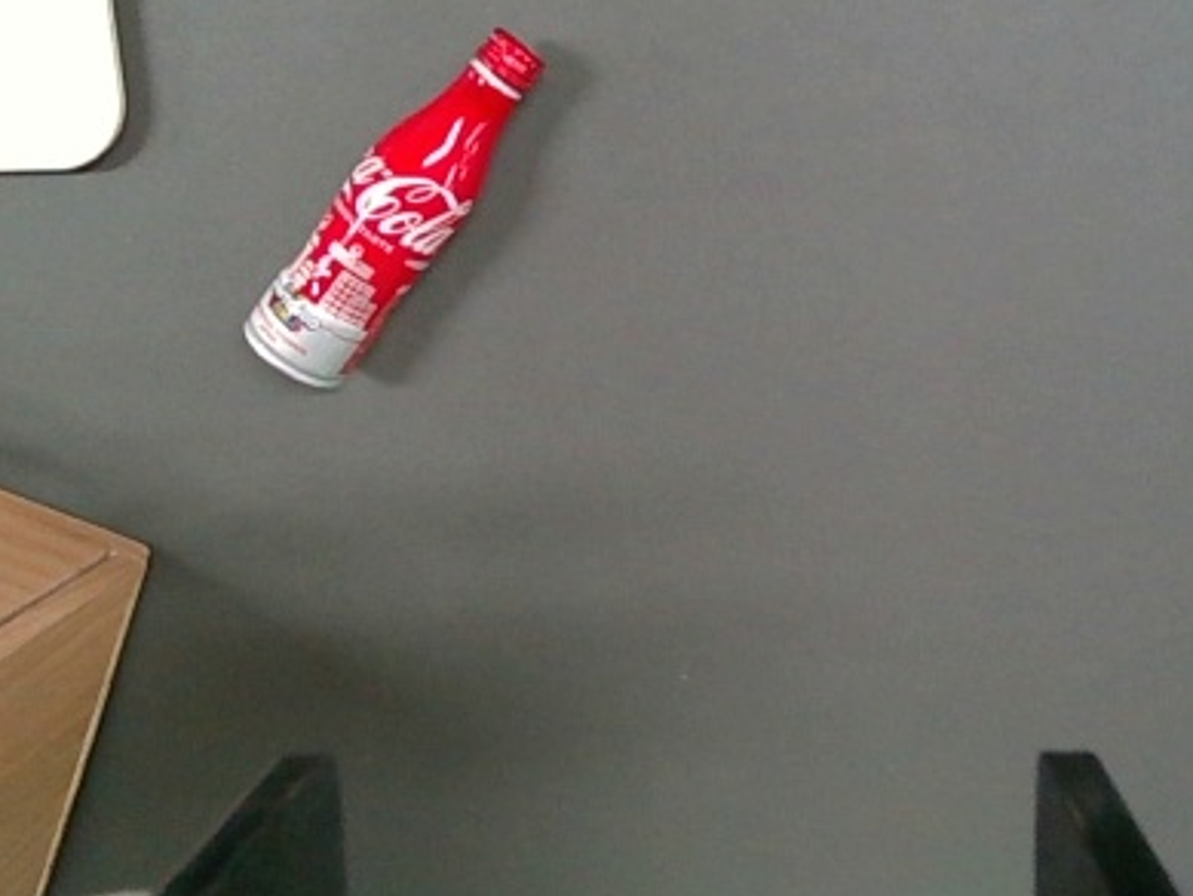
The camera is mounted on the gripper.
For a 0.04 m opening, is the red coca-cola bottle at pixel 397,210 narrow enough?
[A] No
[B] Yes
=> [A] No
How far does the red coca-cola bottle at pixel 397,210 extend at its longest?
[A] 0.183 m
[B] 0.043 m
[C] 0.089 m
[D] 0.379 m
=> [A] 0.183 m
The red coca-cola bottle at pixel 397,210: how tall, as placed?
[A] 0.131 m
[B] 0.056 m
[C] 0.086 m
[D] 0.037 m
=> [B] 0.056 m
